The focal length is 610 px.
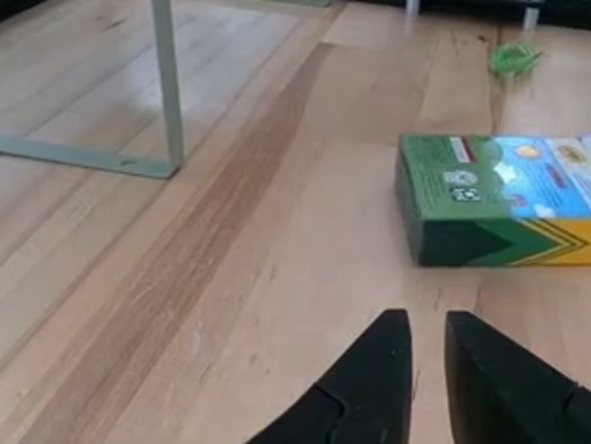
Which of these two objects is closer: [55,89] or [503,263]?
[503,263]

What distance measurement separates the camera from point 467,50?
480 mm

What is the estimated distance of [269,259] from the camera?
27.1 centimetres

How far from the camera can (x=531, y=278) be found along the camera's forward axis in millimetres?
256

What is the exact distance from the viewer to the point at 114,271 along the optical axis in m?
0.27

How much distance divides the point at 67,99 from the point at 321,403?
0.38 metres

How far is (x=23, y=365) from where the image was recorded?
226 mm

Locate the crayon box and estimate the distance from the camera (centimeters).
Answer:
(523, 201), 25.5 centimeters

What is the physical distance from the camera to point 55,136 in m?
0.36

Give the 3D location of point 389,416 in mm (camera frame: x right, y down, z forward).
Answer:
(11, 22, 67)

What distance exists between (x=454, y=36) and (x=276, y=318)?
13.98 inches

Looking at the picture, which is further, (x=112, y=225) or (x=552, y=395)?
(x=112, y=225)

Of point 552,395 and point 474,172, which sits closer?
point 552,395

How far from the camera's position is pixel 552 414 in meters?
0.06

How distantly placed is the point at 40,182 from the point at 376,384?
0.941 feet

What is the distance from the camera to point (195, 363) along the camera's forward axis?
0.733 feet

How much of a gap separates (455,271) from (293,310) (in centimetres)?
7.4

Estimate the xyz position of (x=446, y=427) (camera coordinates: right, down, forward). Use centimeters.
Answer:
(5.0, 6.8, 19.7)
